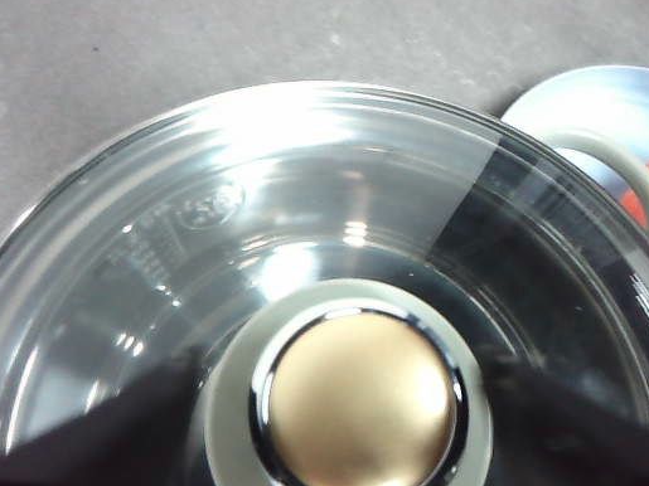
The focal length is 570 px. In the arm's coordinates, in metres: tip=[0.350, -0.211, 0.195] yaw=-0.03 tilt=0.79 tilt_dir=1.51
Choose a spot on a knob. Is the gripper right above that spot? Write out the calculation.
Knob: at (364, 409)
Going straight down, the gripper lands at: (341, 361)
Gap right in the image ≈ 0.004 m
Gap up in the image ≈ -0.013 m
Image right, in the arm's axes = (cos(yaw), sin(yaw)) = (cos(-0.03), sin(-0.03)) = (1.000, -0.030)
Image up, in the arm's axes = (-sin(yaw), cos(yaw)) = (0.030, 1.000)
Move = gap right × image right + gap up × image up = 0.004 × (1.000, -0.030) + (-0.013) × (0.030, 1.000) = (0.004, -0.013) m
Target = tip + move = (0.350, -0.211) + (0.004, -0.013) = (0.354, -0.224) m
Distance to move = √(0.004² + (-0.013)²) = 0.014 m
Lined up (within 0.02 m)? 0.014 < 0.02, so yes
